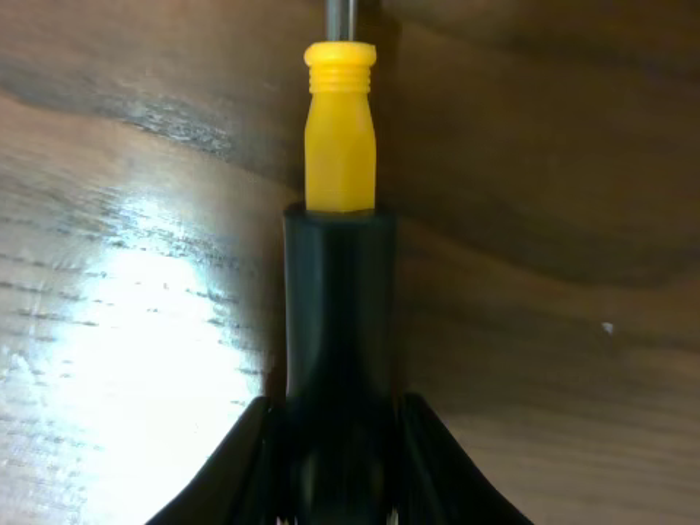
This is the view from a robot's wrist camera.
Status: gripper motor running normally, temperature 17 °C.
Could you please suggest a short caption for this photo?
Screwdriver on a wooden surface
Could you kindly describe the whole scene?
A tool that looks like a screwdriver lies on a dark brown wooden surface with visible grain, its metal shaft running out of view at the top. Its handle is black with a yellow section next to the shaft, and two dark gripper fingers are on either side of it at the bottom. A bright patch of light reflects off the wood on the left.
Could you estimate how far the spot at x=477, y=196 is from the camera (meters)? A rough figure will do.
Approx. 0.09 m
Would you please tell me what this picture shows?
A screwdriver with a black and yellow handle and a metal shaft lies on a brown wooden surface, with dark gripper fingers at the bottom edge.
Is the spot at x=423, y=80 nearer the camera than the spot at x=481, y=449 is? Write 1 for yes and 0 for no.
1
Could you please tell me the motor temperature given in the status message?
17 °C
What's the depth of the yellow collar located at x=343, y=124 in this frame (meters)? A rough figure will do.
Approx. 0.07 m
How far is the yellow collar located at x=343, y=124 located from the spot at x=623, y=126 (meters)? A rough figure will do.
Approx. 0.05 m
